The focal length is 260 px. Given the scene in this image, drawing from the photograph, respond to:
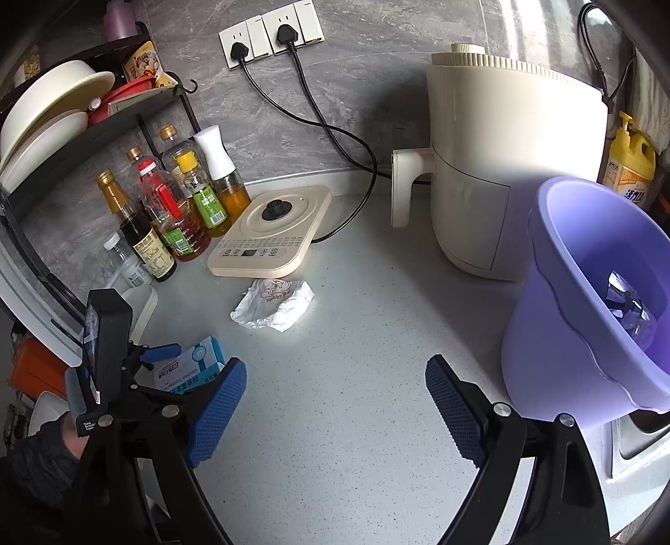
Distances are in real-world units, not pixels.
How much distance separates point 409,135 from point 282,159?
0.245 m

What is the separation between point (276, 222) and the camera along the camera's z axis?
0.412 metres

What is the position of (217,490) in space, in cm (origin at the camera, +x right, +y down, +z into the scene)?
(-12.0, 20.7, 18.1)

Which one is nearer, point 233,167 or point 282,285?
point 282,285

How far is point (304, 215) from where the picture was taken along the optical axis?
0.404 meters

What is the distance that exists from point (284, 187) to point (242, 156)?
0.116 metres

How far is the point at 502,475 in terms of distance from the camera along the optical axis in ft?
0.134

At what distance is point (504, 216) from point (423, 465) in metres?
0.243

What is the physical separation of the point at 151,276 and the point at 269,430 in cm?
42.2

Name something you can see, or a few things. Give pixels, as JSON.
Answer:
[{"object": "purple bucket", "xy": [557, 336]}]

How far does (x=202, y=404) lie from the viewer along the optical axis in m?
0.074

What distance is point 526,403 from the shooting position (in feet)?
0.519

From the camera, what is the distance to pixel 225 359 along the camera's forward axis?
0.950 ft

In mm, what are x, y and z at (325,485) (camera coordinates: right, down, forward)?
(-9, 175, 179)

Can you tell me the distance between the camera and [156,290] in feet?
1.380

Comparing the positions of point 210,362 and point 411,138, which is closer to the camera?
point 210,362

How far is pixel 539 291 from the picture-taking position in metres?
0.125

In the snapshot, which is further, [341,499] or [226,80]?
[226,80]
